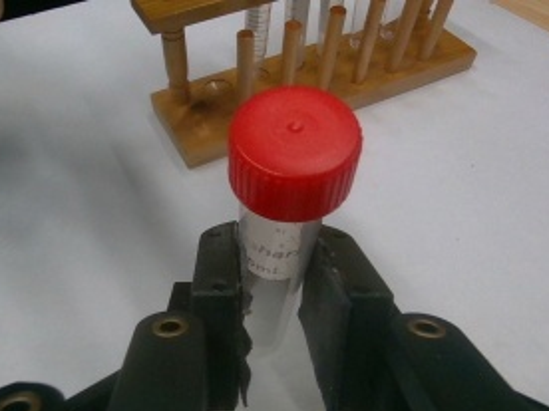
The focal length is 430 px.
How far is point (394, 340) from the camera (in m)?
0.070
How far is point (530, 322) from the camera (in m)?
0.214
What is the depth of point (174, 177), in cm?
27.6
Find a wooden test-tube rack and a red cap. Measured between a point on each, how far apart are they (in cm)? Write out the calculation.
Wooden test-tube rack: pixel (378, 70), depth ≈ 30.9 cm
Red cap: pixel (297, 134), depth ≈ 5.9 cm
Difference in the image plane ≈ 14.6 cm
Depth difference = 30.9 - 5.9 = 25.0 cm
Straight-line distance = √(difference in the image plane² + depth difference²) = √(14.6² + 25.0²) = 29.0 cm
